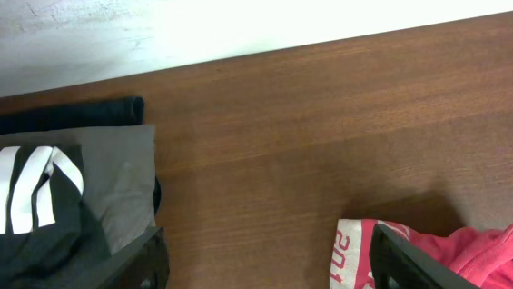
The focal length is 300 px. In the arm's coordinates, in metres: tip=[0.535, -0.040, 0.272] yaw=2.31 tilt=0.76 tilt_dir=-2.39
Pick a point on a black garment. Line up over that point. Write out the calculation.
Black garment: at (33, 260)
Spot straight below the gripper: (272, 231)
Error right in the picture ≈ -0.213 m
Error up in the picture ≈ -0.026 m
Picture right, in the arm's axes = (cos(yaw), sin(yaw)) = (cos(2.31), sin(2.31)) = (-0.674, 0.739)
Picture up, in the arm's axes = (-sin(yaw), cos(yaw)) = (-0.739, -0.674)
Move = error right · picture right + error up · picture up = -0.213 · (-0.674, 0.739) + (-0.026) · (-0.739, -0.674) = (0.163, -0.140) m
Target = tip + move = (0.535, -0.040) + (0.163, -0.140) = (0.698, -0.180) m
Distance to move = √(0.163² + (-0.140)²) = 0.215 m
Lined up already (within 0.02 m)? 0.215 ≥ 0.02, so no
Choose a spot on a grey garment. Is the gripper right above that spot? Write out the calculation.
Grey garment: at (116, 146)
Spot straight below the gripper: (272, 231)
Error right in the picture ≈ -0.167 m
Error up in the picture ≈ 0.085 m
Picture right, in the arm's axes = (cos(yaw), sin(yaw)) = (cos(2.31), sin(2.31)) = (-0.674, 0.739)
Picture up, in the arm's axes = (-sin(yaw), cos(yaw)) = (-0.739, -0.674)
Move = error right · picture right + error up · picture up = -0.167 · (-0.674, 0.739) + 0.085 · (-0.739, -0.674) = (0.050, -0.181) m
Target = tip + move = (0.535, -0.040) + (0.050, -0.181) = (0.585, -0.221) m
Distance to move = √(0.050² + (-0.181)²) = 0.188 m
Lined up (within 0.02 m)? 0.188 ≥ 0.02, so no
